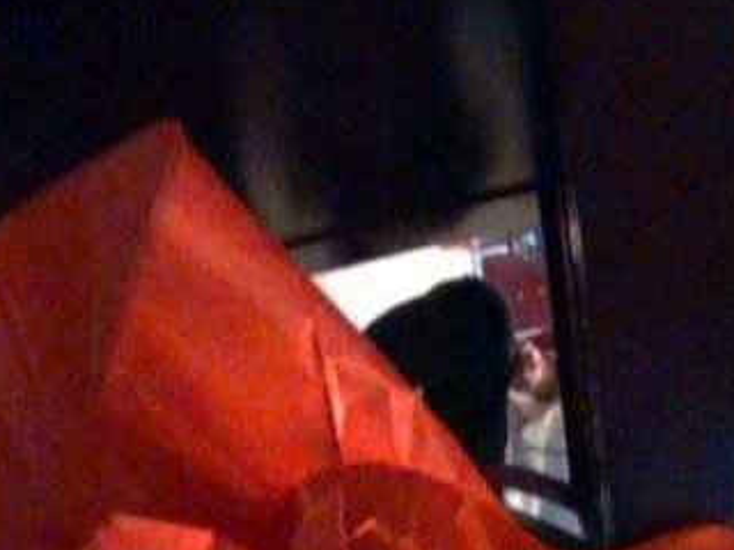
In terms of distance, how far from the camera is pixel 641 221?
0.287m

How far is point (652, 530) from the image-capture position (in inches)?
10.44

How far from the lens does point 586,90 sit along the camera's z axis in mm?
303

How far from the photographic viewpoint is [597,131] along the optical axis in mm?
298

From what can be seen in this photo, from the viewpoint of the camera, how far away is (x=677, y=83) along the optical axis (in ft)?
0.947

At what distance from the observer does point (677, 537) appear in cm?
24.5

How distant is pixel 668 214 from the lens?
28.4 centimetres

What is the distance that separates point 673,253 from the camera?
0.282m

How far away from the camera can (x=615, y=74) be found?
29.8cm
